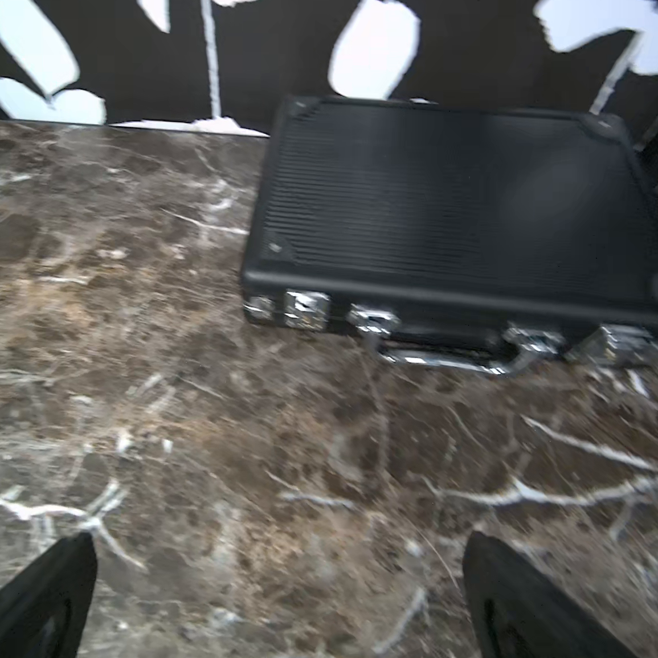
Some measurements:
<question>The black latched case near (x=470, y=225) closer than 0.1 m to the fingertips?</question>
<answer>No.</answer>
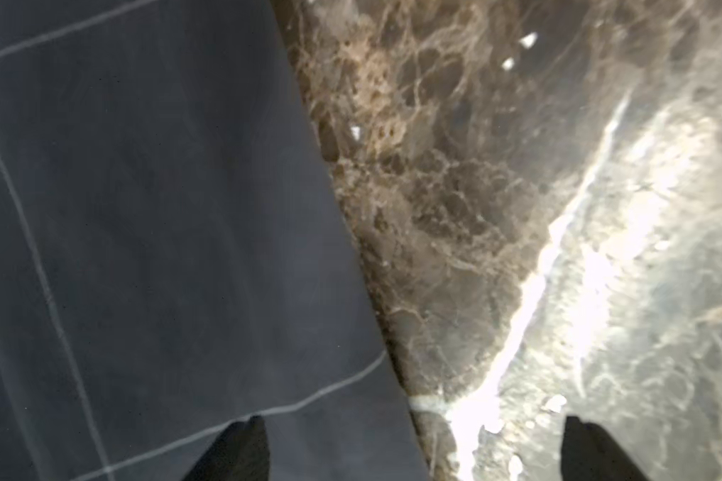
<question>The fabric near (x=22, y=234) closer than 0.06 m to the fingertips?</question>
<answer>No.</answer>
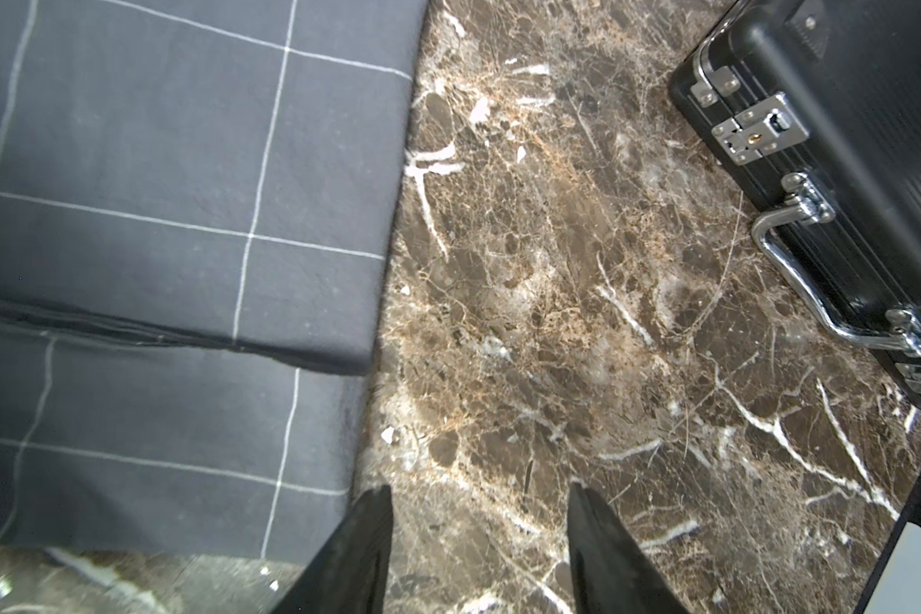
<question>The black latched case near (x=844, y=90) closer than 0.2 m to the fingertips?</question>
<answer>No.</answer>
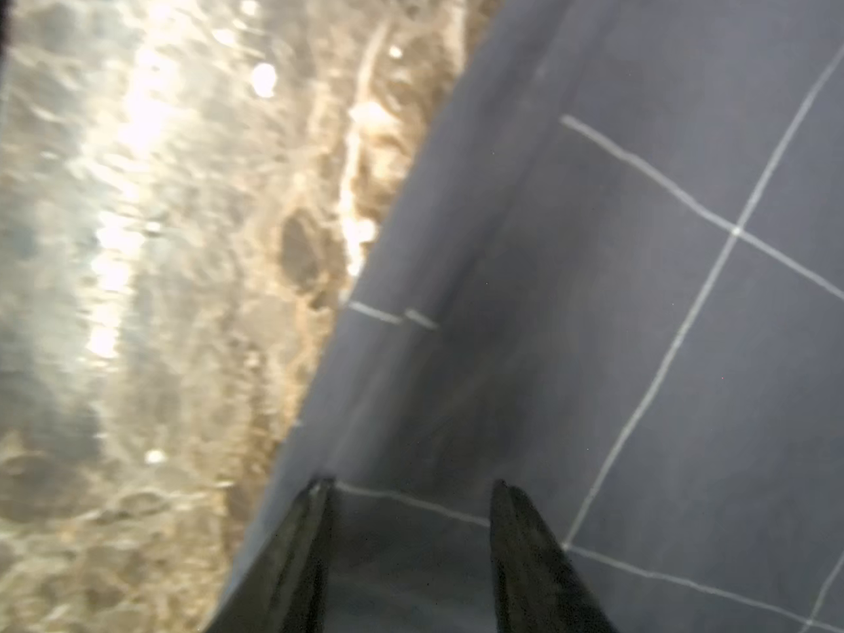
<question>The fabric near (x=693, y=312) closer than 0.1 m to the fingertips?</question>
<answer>Yes.</answer>
